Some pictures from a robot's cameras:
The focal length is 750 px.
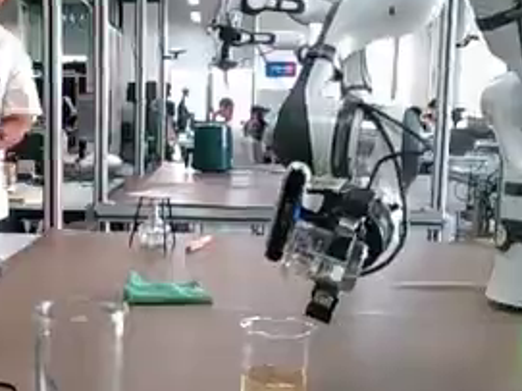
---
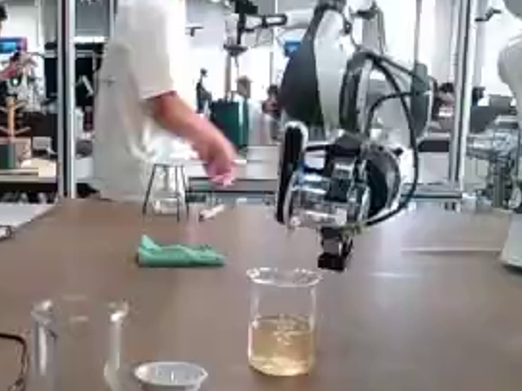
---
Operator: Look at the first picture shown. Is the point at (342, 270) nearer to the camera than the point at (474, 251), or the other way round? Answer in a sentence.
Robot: It looks like the point at (342, 270) is nearer.
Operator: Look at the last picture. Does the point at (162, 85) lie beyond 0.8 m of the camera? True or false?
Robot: True.
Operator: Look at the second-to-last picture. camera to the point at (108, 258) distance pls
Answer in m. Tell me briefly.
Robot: 1.60 m, roughly.
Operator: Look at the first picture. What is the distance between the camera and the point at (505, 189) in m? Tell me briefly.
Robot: Roughly 1.34 m from the viewpoint.
